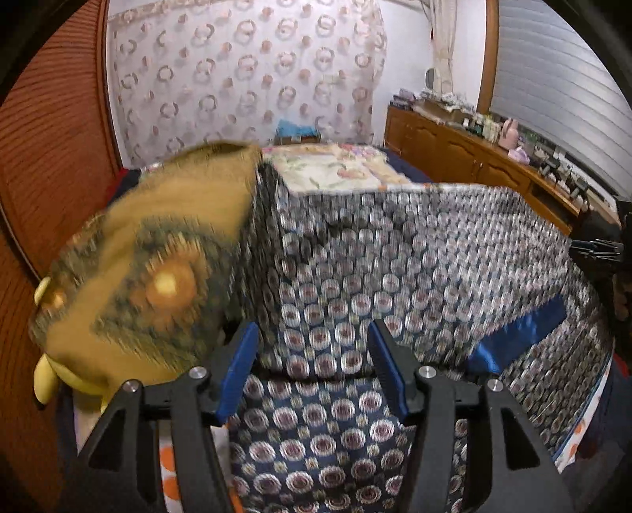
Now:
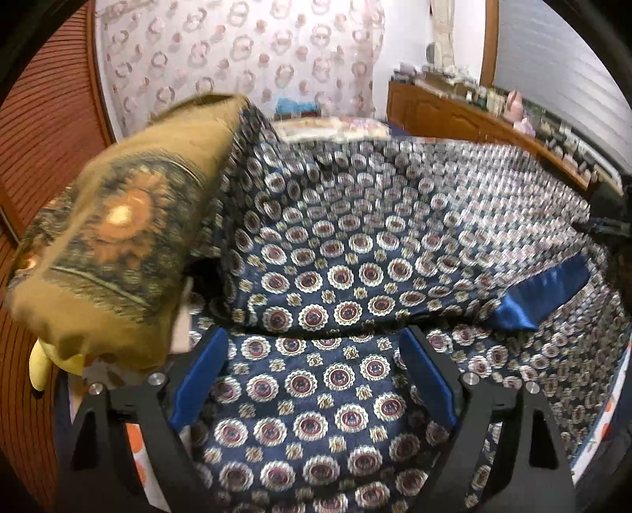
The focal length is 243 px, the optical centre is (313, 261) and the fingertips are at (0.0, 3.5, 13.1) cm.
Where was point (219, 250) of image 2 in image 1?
[247, 310]
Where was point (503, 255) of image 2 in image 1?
[482, 305]
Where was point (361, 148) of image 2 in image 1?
[363, 202]
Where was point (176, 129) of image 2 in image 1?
[202, 189]
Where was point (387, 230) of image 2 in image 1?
[383, 290]
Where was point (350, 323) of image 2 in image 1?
[353, 369]
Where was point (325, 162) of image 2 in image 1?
[332, 222]
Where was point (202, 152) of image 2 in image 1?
[229, 220]
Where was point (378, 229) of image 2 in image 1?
[375, 289]
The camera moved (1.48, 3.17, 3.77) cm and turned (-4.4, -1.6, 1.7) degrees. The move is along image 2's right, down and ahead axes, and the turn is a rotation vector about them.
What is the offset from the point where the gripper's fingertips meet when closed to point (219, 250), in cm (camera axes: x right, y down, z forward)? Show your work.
In image 1: (247, 310)
Lens distortion: too large to triangulate
Estimated depth: about 14.2 cm
Right of the camera: about -5.8 cm
Down from the camera: about -0.7 cm
Offset = (right, down, depth) - fingertips = (-5.8, -0.7, 14.2) - (0.0, 3.5, 13.1) = (-5.8, -4.2, 1.1) cm
Is that point where the fingertips would close? no
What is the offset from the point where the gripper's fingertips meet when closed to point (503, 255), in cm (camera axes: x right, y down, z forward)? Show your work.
In image 1: (482, 305)
Lens distortion: too large to triangulate
Estimated depth: about 17.0 cm
Right of the camera: about 17.1 cm
Down from the camera: about -0.6 cm
Offset = (right, down, depth) - fingertips = (17.1, -0.6, 17.0) - (0.0, 3.5, 13.1) = (17.1, -4.1, 3.9) cm
Is that point where the fingertips would close? no
